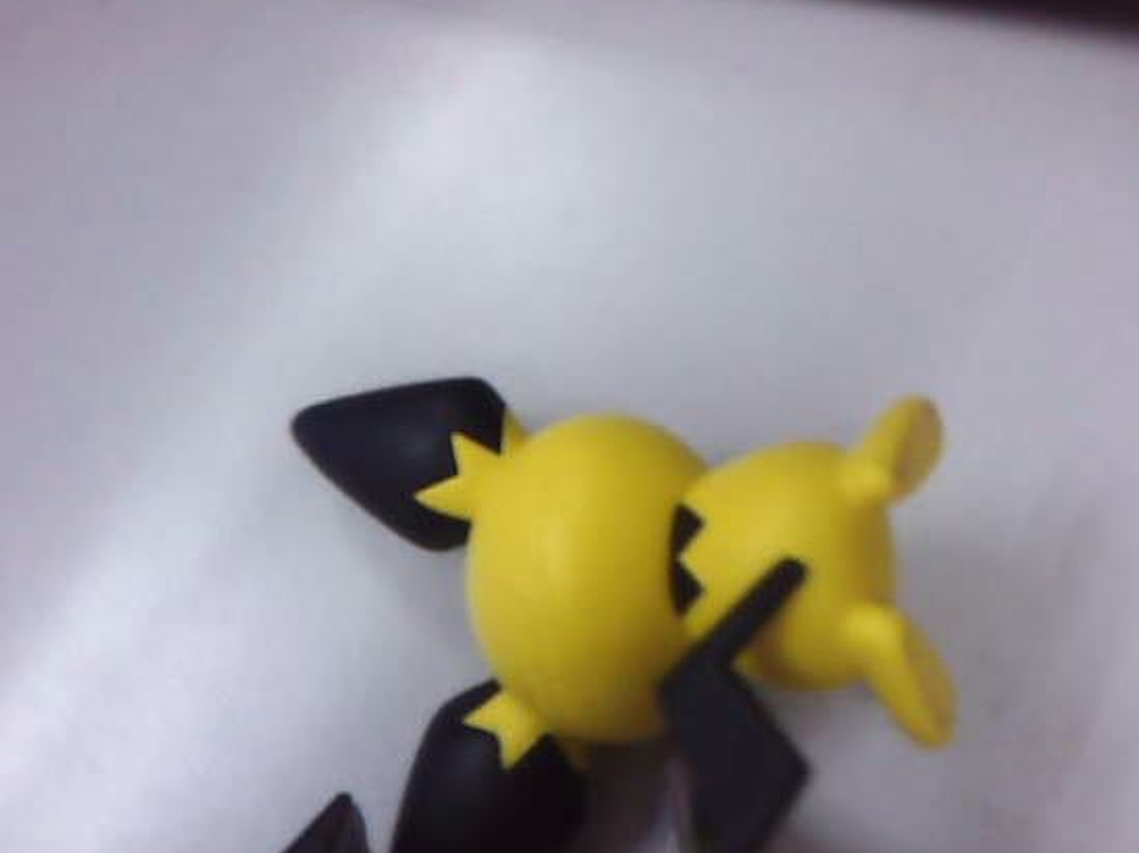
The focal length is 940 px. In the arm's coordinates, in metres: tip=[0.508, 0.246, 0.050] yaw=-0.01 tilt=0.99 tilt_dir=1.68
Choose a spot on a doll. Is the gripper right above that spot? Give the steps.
Doll: pixel (650, 575)
Going straight down, the gripper lands at: (521, 806)
Gap right in the picture ≈ 0.015 m
Gap up in the picture ≈ 0.019 m
Picture right, in the arm's axes = (cos(yaw), sin(yaw)) = (cos(-0.01), sin(-0.01)) = (1.000, -0.010)
Picture up, in the arm's axes = (-sin(yaw), cos(yaw)) = (0.010, 1.000)
Move = gap right × picture right + gap up × picture up = 0.015 × (1.000, -0.010) + 0.019 × (0.010, 1.000) = (0.015, 0.019) m
Target = tip + move = (0.508, 0.246) + (0.015, 0.019) = (0.523, 0.265) m
Length of the move = √(0.015² + 0.019²) = 0.024 m
Lined up (within 0.02 m)? 0.024 ≥ 0.02, so no
